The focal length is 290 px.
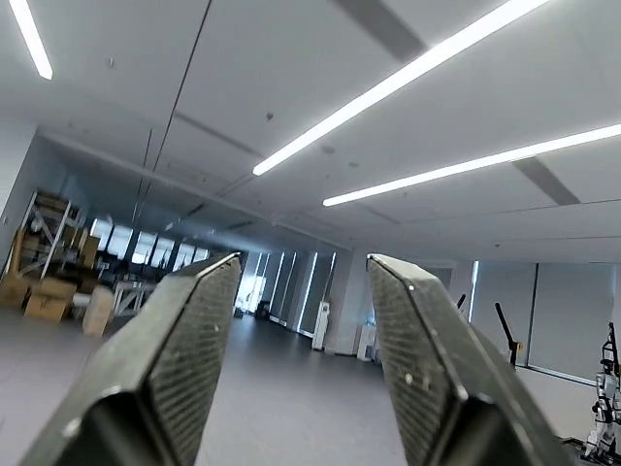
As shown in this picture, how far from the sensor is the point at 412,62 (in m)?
1.465

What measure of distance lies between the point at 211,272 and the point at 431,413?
60 mm

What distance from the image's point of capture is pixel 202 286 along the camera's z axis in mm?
72

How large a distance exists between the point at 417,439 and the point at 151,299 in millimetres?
66

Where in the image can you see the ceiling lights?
(407,74)

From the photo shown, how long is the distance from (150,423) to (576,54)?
202.1 cm

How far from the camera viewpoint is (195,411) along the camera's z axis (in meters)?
0.067

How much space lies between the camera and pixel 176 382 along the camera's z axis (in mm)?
60

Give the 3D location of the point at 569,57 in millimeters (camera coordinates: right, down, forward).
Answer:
(1214, -892, 1355)

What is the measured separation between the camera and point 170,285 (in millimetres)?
71

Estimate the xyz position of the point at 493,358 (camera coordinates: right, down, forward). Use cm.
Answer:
(3.5, 2.1, 5.7)

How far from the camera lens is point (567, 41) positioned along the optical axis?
4.215ft

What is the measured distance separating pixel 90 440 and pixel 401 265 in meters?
0.072

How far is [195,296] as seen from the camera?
2.69 inches

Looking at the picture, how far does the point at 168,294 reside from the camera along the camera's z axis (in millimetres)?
68
